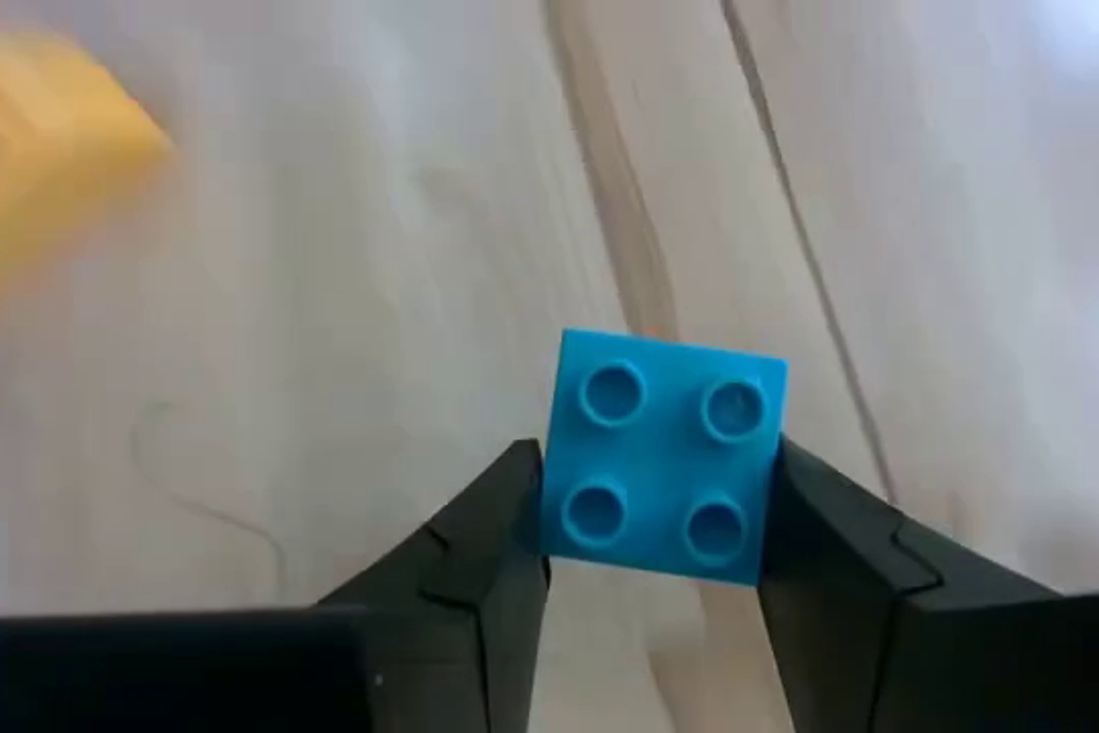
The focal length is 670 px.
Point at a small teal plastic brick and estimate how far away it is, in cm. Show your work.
Pixel: (668, 408)
Opposite edges: (547, 439), (771, 472)
Apparent span = sqrt((771 - 547)**2 + (472 - 439)**2) = 226 px
Actual span ~ 3.1 cm
Depth = focal length * actual span / apparent span = 670 * 3.1 / 226 = 9.2 cm
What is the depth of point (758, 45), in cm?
16.3
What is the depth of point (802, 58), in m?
0.162
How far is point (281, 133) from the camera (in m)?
0.154
